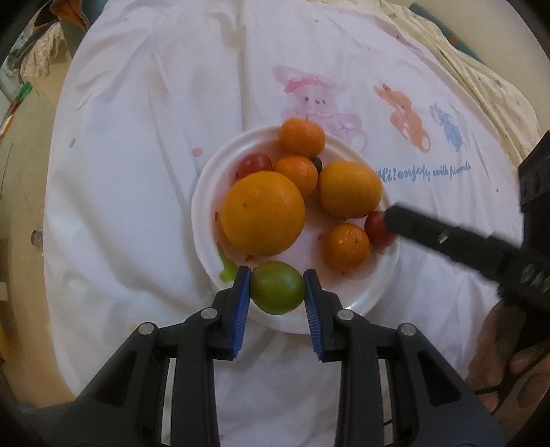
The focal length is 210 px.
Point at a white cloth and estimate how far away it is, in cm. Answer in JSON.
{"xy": [138, 172], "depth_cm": 15.4}
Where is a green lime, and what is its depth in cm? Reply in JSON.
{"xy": [277, 291], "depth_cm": 10.8}
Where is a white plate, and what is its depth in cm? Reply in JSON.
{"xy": [206, 193], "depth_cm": 16.5}
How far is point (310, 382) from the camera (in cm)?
15.4
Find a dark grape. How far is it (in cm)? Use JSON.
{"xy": [318, 163], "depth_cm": 20.0}
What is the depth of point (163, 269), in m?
0.14
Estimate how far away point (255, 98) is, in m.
0.21
